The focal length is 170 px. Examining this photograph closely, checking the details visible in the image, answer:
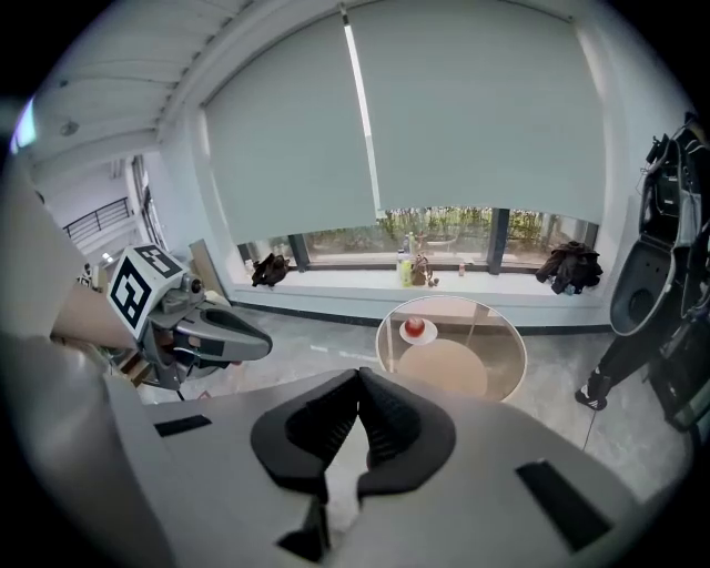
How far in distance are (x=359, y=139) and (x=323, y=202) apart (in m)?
0.549

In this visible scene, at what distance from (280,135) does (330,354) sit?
1.837 m

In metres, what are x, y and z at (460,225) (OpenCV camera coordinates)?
(0.837, -0.474, 1.178)

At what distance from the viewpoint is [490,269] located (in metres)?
1.097

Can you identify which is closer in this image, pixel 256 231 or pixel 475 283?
pixel 475 283

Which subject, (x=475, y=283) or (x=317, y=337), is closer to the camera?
(x=475, y=283)

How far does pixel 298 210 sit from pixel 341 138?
662 mm

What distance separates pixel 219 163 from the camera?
3.747 ft

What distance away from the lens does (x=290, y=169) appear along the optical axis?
115.3 centimetres

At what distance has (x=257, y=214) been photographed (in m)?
1.401

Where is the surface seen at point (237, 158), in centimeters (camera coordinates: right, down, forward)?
(-107.8, -115.7, 112.3)

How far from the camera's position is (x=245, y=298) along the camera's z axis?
1.977m

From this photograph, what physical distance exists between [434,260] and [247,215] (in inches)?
71.03

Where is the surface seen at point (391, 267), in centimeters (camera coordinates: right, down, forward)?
(30.7, -15.1, 146.3)

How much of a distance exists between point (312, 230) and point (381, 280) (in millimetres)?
733

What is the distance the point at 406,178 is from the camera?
101.6 centimetres

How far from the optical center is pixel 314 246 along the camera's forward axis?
1.716 m

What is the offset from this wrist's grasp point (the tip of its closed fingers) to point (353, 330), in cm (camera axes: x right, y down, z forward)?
(-2.1, 35.7, 138.7)

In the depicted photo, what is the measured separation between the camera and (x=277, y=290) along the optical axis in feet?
5.448

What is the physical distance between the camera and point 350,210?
48.93 inches

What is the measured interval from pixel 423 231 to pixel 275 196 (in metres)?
1.304

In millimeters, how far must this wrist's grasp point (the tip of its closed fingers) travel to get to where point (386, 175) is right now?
1270

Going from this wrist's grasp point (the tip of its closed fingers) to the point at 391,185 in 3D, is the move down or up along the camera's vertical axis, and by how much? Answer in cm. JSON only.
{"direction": "up", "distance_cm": 75.4}

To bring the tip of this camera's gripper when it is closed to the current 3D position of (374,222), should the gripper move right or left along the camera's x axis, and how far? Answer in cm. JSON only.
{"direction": "right", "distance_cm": 14.6}

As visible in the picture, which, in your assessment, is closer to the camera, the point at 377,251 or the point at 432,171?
the point at 432,171
